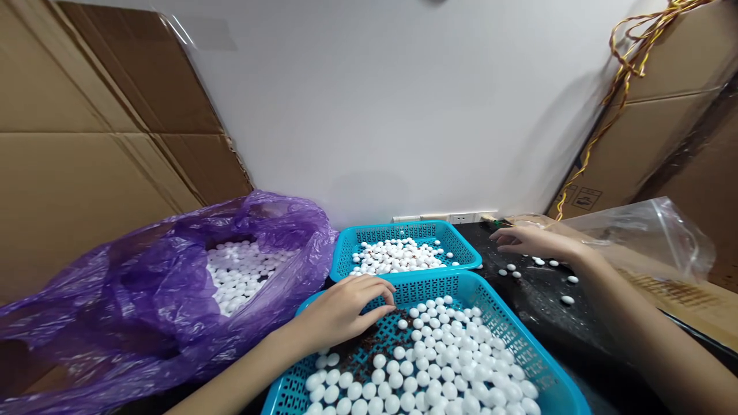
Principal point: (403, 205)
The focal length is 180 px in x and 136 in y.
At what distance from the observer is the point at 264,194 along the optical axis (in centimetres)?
38.3

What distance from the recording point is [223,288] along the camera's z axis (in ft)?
1.112

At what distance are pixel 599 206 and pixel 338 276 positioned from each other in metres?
0.681

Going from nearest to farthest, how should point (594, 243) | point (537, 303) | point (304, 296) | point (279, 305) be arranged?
1. point (279, 305)
2. point (304, 296)
3. point (537, 303)
4. point (594, 243)

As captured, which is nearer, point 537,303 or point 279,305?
point 279,305

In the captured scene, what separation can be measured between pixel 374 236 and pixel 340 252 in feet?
0.391

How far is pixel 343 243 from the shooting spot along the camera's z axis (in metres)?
0.424

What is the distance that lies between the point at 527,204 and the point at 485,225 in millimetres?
164

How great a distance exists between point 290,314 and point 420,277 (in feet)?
0.649

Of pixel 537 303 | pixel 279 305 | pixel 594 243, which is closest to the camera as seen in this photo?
pixel 279 305

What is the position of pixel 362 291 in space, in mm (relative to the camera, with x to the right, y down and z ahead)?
(-50, 140, 226)

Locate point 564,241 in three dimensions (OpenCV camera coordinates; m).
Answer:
(0.227, 0.066, 0.260)

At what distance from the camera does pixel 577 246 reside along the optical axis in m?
0.248

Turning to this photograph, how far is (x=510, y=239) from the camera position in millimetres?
366

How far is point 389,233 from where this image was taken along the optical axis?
0.493m

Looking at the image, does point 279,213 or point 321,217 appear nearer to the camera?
point 321,217

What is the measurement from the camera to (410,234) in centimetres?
50.3

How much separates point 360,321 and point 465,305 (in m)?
0.190

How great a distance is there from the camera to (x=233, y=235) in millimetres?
417

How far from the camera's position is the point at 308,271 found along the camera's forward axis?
10.74 inches

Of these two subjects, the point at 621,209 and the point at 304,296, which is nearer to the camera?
the point at 304,296

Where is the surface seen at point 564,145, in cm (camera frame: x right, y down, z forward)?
(45.5, -22.6, 52.1)

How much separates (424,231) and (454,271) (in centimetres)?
20.3
